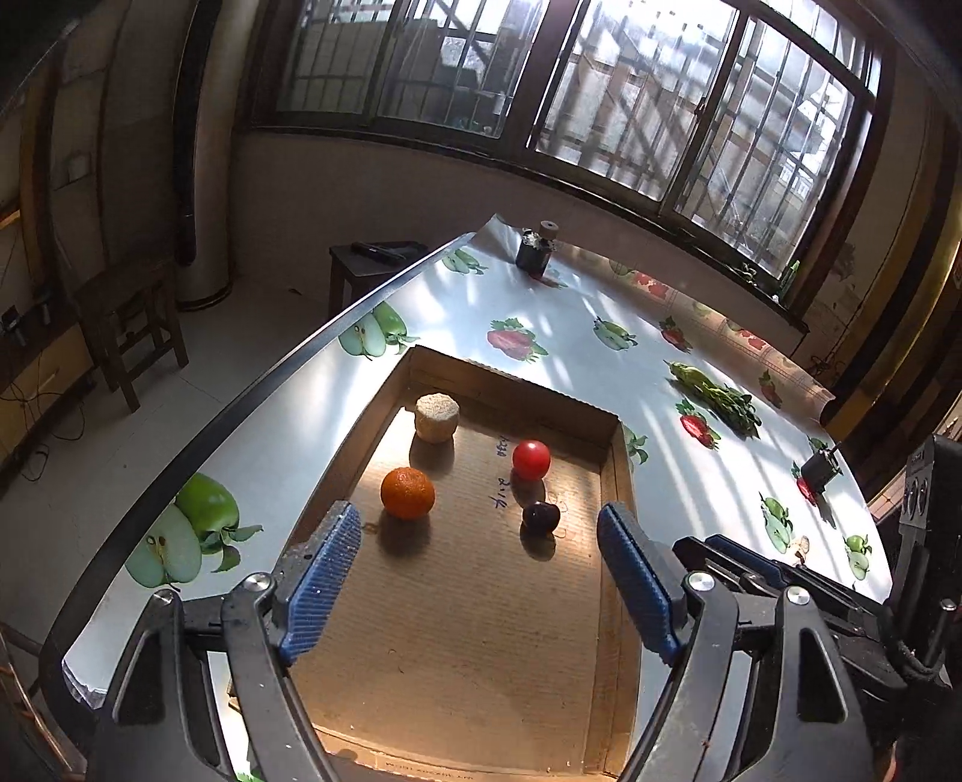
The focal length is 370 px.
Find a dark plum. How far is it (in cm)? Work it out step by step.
Pixel: (540, 516)
Edges: (522, 518), (560, 518)
Size in the image = 560 - 522 = 38 px
Physical size ≈ 2.6 cm
Distance from the camera = focal length * physical size / size in the image = 370 * 2.6 / 38 = 25.3 cm
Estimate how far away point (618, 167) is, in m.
1.092
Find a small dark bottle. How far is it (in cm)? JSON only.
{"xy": [537, 248], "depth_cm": 58.1}
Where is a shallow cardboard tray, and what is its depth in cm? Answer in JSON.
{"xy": [609, 434], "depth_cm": 32.6}
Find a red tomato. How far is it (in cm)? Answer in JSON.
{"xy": [531, 459], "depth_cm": 27.1}
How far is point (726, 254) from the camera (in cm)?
109.8
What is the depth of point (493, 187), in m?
1.126
